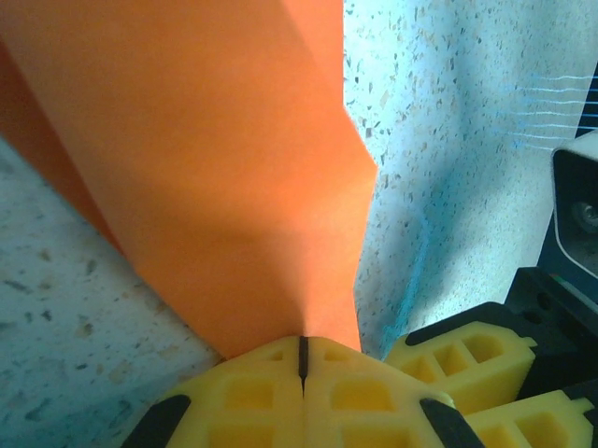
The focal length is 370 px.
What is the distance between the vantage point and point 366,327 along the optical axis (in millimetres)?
134

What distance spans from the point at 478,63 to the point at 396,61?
0.073 m

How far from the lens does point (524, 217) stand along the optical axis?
34.5 centimetres

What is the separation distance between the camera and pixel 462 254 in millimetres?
209

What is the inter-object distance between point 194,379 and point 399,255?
0.309ft

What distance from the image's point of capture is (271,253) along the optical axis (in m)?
0.076

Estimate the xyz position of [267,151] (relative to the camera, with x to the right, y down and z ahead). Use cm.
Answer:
(-0.6, -1.3, 6.7)

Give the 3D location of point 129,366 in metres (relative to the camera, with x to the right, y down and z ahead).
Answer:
(-0.030, 0.025, 0.064)

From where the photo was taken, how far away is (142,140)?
0.053 meters

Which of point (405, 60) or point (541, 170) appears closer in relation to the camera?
point (405, 60)

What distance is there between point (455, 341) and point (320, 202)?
7.9 centimetres

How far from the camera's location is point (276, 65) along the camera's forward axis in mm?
63

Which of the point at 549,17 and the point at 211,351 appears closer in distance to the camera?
the point at 211,351

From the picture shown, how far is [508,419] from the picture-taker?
9.7cm

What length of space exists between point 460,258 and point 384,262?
9.8cm

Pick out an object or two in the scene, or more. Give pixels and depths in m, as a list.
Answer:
- paper [215,168]: 0.061 m

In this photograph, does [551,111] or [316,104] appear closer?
[316,104]

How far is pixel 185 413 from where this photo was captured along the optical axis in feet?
0.195
